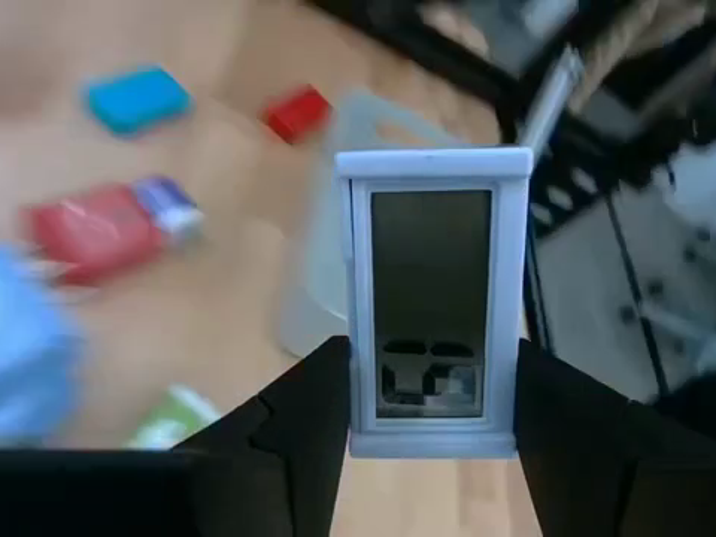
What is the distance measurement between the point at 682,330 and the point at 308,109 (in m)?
2.55

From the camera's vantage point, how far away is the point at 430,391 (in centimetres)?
10.1

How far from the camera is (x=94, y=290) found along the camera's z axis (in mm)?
289

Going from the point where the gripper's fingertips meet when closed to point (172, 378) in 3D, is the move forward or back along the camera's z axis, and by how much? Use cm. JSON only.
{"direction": "forward", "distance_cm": 17.8}

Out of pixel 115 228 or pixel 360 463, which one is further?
pixel 360 463

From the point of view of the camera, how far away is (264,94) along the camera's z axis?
43.6 cm

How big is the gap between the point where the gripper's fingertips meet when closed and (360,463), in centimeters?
23.7

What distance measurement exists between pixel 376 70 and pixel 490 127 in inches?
6.59

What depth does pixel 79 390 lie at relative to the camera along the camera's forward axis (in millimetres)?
261

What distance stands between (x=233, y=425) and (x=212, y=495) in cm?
2.6

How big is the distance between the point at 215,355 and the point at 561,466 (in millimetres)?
262

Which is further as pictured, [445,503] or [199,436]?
[445,503]

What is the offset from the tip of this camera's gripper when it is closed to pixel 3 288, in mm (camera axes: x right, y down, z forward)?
(-148, -13, 77)

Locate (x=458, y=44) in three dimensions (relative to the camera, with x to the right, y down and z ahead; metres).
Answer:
(0.132, -0.294, 0.627)

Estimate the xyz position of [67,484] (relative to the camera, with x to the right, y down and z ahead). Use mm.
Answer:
(-22, 16, 36)

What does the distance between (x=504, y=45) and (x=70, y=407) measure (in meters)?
0.65

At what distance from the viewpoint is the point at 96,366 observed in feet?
0.89

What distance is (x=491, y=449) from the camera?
3.84 inches

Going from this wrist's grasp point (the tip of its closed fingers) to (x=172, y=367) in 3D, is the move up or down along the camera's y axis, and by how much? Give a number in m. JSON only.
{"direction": "down", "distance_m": 0.039}

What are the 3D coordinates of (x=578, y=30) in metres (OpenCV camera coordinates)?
(0.256, -0.276, 0.547)

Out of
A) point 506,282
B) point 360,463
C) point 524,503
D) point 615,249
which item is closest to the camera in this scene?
point 506,282

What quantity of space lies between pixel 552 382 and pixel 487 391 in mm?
21

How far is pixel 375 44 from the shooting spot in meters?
0.57

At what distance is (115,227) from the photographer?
283 millimetres

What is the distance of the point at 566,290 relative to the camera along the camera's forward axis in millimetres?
1979

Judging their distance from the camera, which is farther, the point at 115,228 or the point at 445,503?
the point at 445,503

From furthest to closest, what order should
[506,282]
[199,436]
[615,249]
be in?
[615,249], [506,282], [199,436]
